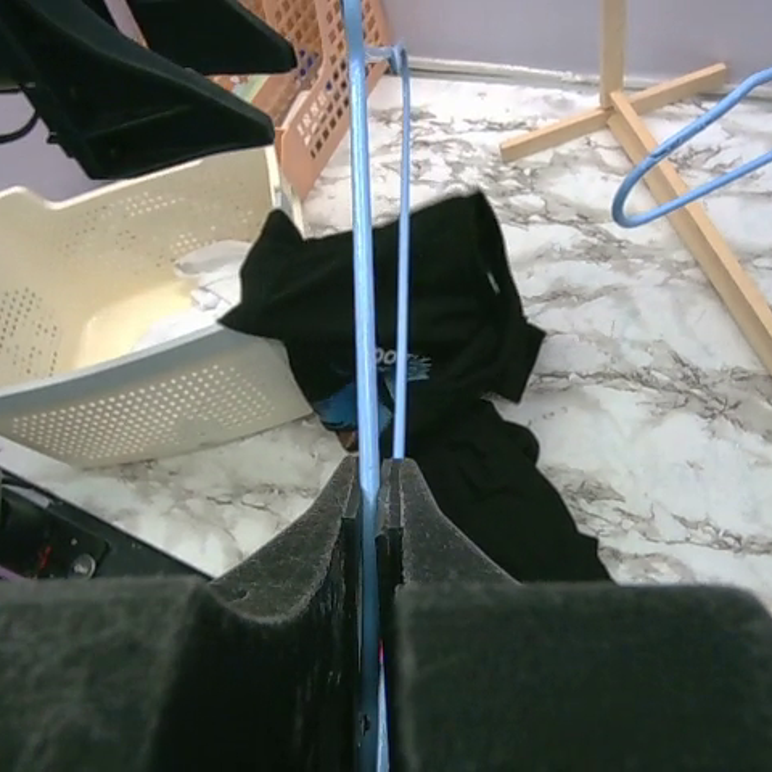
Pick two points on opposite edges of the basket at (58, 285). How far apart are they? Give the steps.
True size ≈ 29.3 cm
Edges: (83, 196), (127, 461)
Apparent size = √((127 - 83)² + (461 - 196)²) = 269 px
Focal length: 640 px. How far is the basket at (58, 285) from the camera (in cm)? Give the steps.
Distance from the camera = focal length × true size / apparent size = 640 × 29.3 / 269 = 69.7 cm
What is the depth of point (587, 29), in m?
0.770
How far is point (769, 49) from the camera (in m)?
0.697
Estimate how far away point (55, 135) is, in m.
0.282
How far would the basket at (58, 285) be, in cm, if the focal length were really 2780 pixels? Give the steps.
Distance from the camera = focal length × true size / apparent size = 2780 × 29.3 / 269 = 302.8 cm
